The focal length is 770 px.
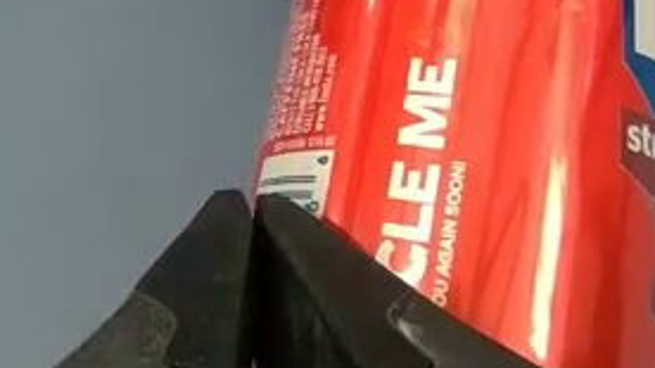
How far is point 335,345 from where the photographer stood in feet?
0.232

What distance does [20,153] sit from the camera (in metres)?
0.172

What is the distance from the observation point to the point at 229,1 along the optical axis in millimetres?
178

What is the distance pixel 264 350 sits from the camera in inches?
3.81

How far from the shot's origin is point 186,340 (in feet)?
0.215

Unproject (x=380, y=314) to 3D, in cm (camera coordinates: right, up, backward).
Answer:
(0.4, -1.2, -7.3)

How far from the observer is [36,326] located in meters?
0.162

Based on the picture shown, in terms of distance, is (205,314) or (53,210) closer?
(205,314)

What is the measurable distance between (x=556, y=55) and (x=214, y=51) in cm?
7.9

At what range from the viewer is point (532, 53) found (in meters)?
0.125

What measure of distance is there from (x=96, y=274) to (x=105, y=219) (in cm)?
1.2

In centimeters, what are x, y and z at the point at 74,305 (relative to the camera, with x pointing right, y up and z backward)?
(-5.5, -2.6, -16.2)

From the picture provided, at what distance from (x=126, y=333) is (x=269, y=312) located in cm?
2.9

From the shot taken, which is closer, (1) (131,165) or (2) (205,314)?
(2) (205,314)

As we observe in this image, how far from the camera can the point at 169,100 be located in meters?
0.173

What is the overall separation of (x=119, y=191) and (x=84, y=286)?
0.022 m

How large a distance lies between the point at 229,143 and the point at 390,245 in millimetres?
61

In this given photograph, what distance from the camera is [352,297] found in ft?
0.251

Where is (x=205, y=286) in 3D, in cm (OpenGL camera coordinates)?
(-1.2, -1.0, -7.6)
